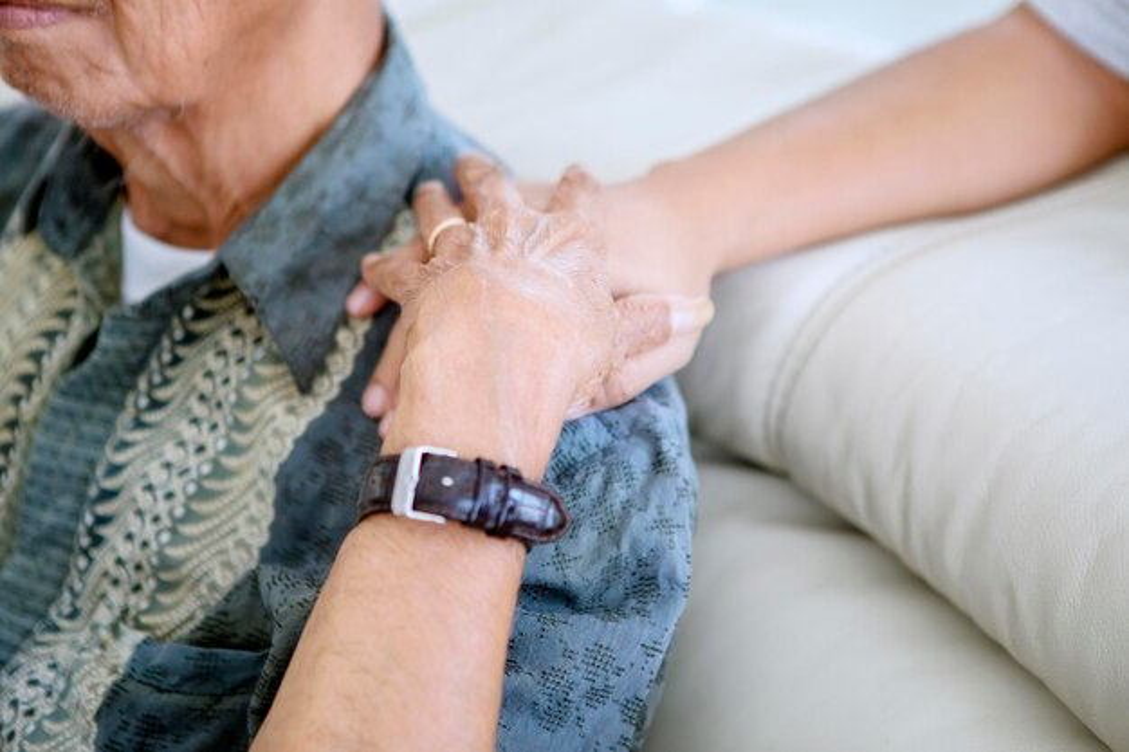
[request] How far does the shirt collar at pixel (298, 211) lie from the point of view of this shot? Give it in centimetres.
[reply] 82.5 centimetres
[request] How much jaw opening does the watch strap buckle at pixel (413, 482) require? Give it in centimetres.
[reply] 2.4 centimetres
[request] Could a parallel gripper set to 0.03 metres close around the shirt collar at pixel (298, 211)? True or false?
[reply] false
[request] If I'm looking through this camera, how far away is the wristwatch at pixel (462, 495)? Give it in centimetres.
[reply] 66.8 centimetres
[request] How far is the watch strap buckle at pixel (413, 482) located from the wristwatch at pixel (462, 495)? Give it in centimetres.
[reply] 1.7 centimetres
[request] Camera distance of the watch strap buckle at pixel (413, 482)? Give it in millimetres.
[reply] 673 millimetres
